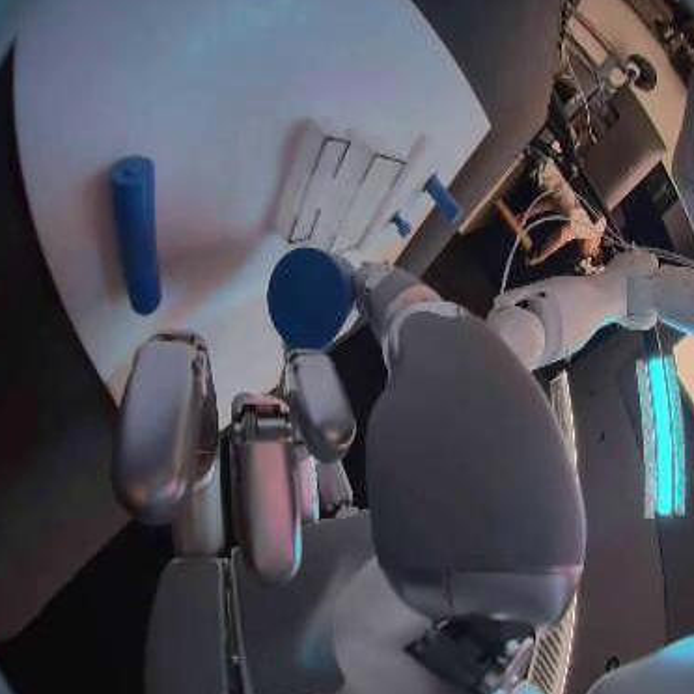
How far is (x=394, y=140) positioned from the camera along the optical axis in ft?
0.49

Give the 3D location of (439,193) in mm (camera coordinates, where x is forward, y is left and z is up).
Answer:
(217, -88, 121)

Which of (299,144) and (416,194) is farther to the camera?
(416,194)

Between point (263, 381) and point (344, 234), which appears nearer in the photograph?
point (344, 234)

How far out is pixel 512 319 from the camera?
31.5 cm

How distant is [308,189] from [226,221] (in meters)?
0.04

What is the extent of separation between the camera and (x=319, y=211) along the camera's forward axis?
0.441ft

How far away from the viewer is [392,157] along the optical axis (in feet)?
0.43

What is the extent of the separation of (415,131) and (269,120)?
11.8cm

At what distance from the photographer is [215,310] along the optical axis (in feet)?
0.48

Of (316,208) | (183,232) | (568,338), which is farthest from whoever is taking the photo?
(568,338)

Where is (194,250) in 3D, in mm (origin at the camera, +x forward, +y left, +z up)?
(104, 72, 37)

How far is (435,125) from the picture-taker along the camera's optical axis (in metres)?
0.16

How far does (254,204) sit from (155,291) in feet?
0.19

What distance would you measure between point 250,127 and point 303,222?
0.05 meters

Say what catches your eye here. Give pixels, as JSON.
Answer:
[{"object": "blue cylinder", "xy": [137, 232]}]

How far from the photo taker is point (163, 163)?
0.07 meters

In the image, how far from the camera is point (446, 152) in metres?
0.21
